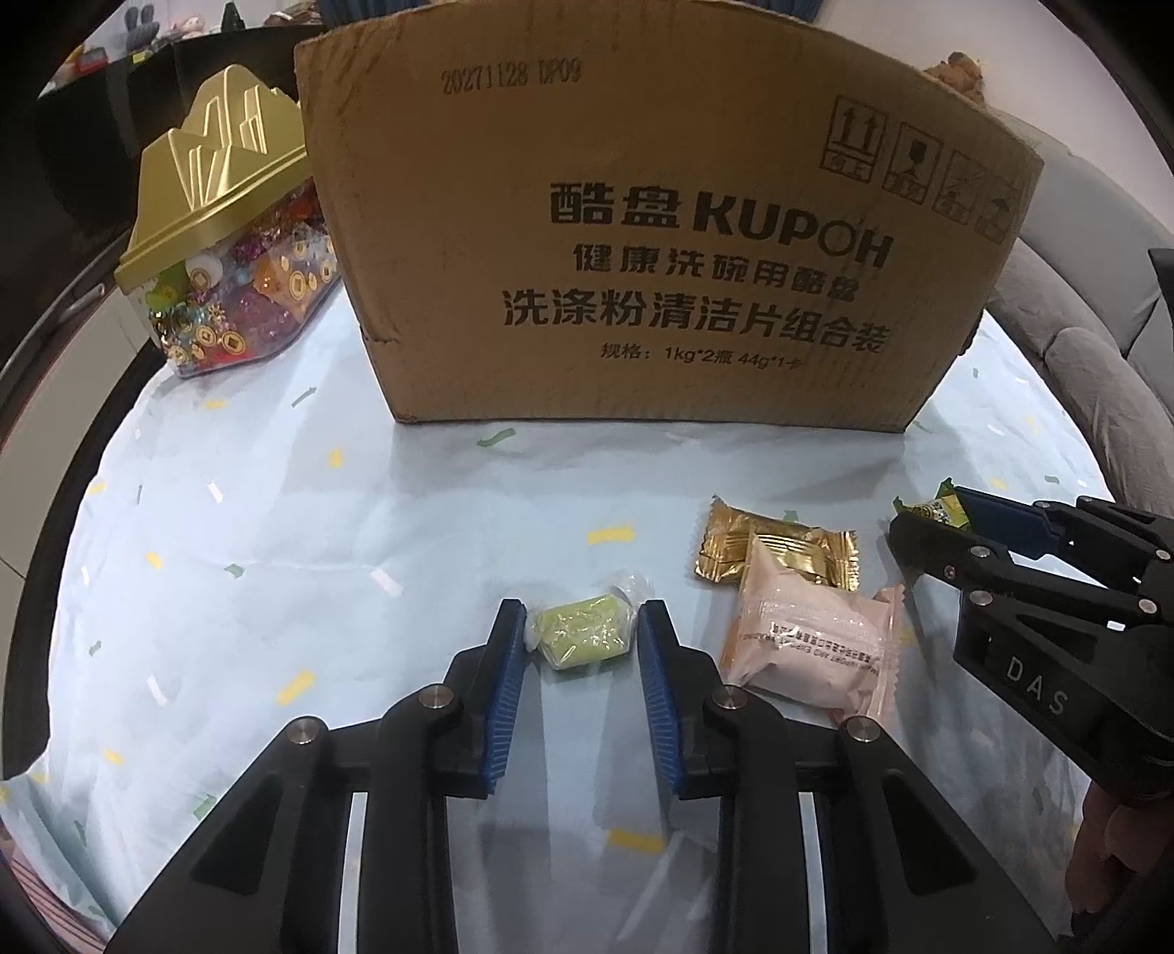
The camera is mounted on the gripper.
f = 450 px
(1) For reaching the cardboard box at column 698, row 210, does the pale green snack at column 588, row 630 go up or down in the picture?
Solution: up
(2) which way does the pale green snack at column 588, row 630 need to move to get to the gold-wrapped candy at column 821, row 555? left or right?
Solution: right
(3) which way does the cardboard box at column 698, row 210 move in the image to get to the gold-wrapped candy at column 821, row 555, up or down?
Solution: down
